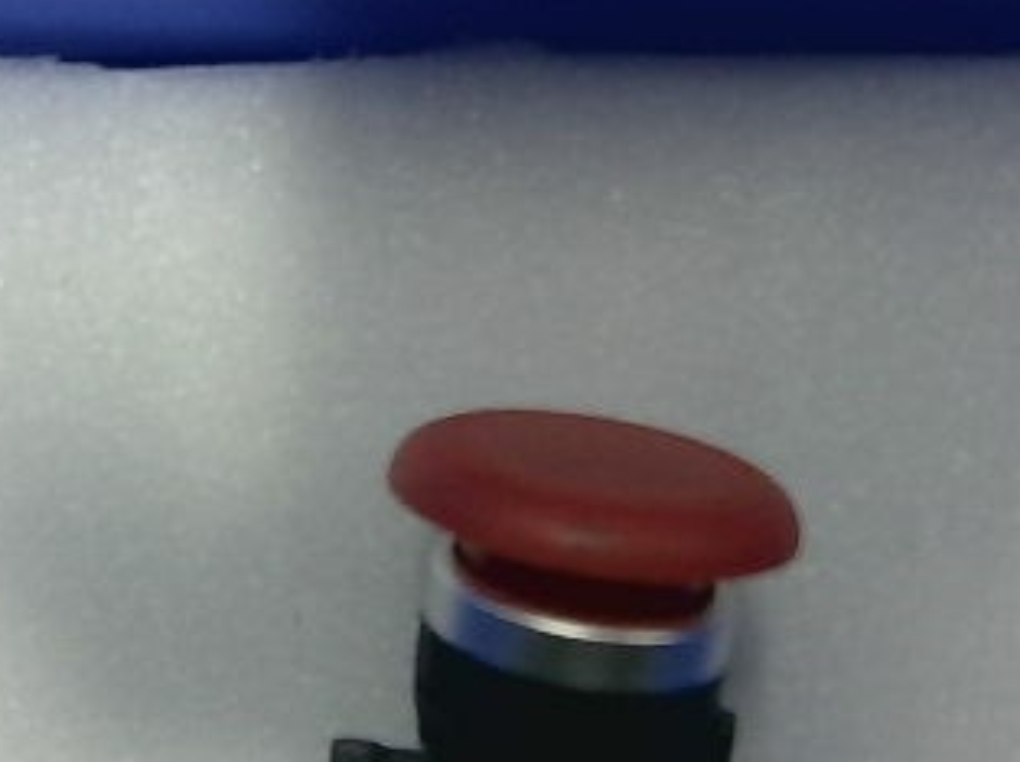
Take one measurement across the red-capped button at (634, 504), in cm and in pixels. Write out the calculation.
True size ≈ 3.8 cm
Edge pixels: (393, 470), (796, 527)
Size in pixels = √((796 - 393)² + (527 - 470)²) = 407 px
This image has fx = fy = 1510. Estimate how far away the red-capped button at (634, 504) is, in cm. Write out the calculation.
Depth = focal length · true size / size in pixels = 1510 · 3.8 / 407 = 14.1 cm
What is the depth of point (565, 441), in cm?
14.8
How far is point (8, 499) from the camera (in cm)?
16.8
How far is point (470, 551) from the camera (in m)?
0.14
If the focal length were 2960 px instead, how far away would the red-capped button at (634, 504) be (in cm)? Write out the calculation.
Depth = focal length · true size / size in pixels = 2960 · 3.8 / 407 = 27.6 cm
